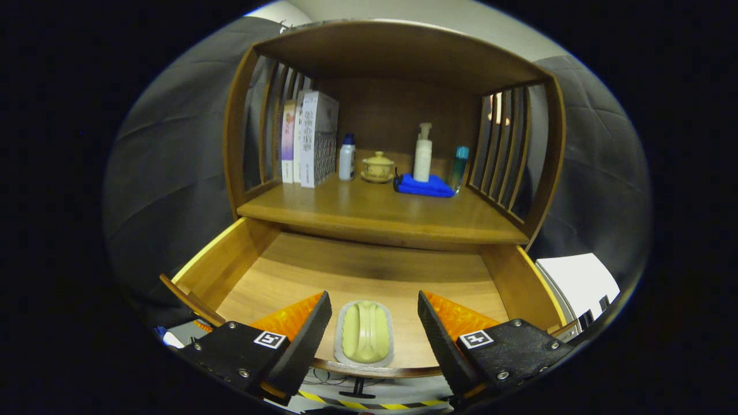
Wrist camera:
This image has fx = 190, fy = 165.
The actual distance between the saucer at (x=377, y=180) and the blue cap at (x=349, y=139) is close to 0.134 meters.
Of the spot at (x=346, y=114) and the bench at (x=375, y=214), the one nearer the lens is the bench at (x=375, y=214).
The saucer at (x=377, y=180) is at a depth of 0.460 meters.
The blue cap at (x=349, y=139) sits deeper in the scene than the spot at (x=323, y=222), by 0.153 meters.
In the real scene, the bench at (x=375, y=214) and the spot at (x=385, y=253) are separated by 0.107 meters, point to point.
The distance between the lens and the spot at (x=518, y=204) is 0.309 meters.
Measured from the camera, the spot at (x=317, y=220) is 0.270 meters away.
